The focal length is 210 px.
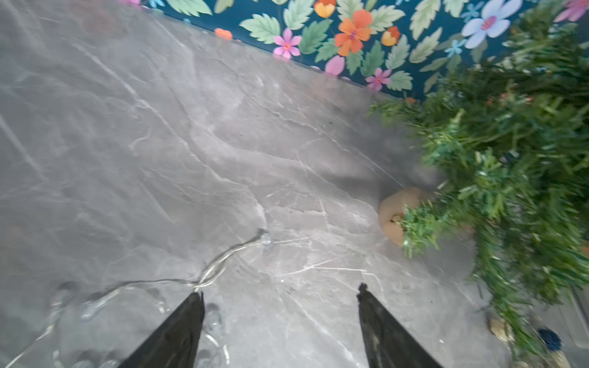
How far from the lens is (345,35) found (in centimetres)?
43.4

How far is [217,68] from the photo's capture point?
36.1 cm

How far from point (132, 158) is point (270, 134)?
0.631 feet

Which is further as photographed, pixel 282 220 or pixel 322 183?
pixel 322 183

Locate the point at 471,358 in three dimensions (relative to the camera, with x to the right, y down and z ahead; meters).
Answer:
(0.278, 0.239, 0.304)

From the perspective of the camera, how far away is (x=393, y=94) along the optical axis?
0.563 metres

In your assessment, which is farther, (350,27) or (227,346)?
(350,27)

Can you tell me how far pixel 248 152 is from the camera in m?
0.313

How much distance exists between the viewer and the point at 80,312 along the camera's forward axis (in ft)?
0.606

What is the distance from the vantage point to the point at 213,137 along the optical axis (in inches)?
11.91

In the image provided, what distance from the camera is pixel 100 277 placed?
199mm

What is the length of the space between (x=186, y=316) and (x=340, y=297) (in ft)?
0.794

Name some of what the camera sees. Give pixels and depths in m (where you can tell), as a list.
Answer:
- string light [266, 239]
- grey table [159, 143]: 0.272 m
- pot [394, 210]

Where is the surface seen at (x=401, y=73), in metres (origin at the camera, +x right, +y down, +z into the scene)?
(0.292, -0.262, 0.514)

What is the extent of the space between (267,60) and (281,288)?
39.2 centimetres

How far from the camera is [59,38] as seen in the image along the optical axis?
28.5 centimetres

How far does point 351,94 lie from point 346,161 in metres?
0.181

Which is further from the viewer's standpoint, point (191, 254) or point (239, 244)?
point (239, 244)
